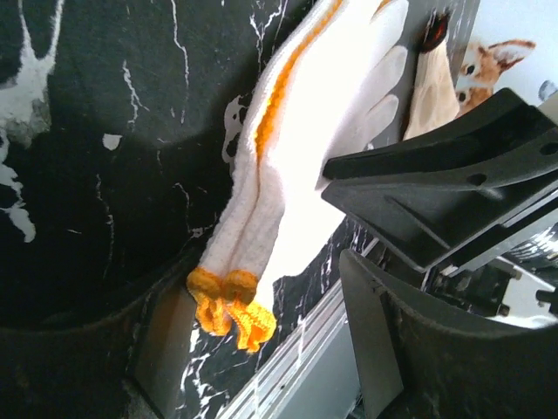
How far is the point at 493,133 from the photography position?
194 mm

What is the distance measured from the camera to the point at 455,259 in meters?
0.21

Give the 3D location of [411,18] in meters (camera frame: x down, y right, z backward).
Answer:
(-0.166, 0.119, -0.289)

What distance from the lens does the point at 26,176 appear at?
3.43 inches

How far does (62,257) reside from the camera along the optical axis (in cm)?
10.2

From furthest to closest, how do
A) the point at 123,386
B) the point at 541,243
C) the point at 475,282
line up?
the point at 475,282 > the point at 541,243 > the point at 123,386

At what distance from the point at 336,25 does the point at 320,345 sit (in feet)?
1.05

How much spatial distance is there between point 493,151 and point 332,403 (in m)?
0.51

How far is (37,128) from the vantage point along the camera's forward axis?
8.6 cm

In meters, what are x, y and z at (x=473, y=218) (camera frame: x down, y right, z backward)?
(0.003, 0.111, -0.186)

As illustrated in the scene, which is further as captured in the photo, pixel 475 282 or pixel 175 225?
pixel 475 282

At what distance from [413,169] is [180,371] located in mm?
165

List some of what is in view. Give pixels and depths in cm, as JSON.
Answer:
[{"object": "orange cuff", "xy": [231, 307], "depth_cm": 12.9}]

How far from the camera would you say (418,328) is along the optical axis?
0.07m

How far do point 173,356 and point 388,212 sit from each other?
0.14m

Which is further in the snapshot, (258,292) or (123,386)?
(258,292)

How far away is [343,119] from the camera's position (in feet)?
0.69

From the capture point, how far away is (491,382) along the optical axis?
0.170 ft
